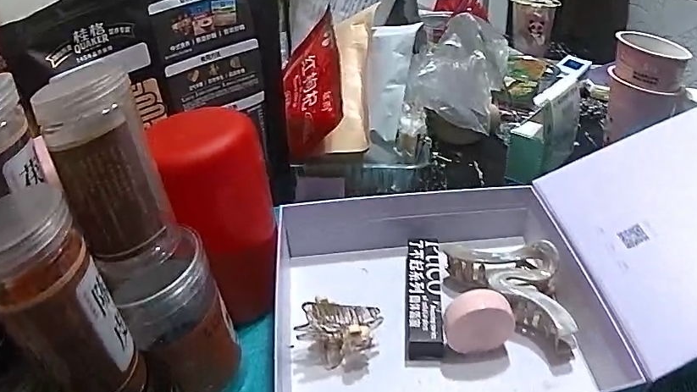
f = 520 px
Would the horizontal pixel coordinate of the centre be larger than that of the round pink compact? No.
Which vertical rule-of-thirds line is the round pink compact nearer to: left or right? Right.
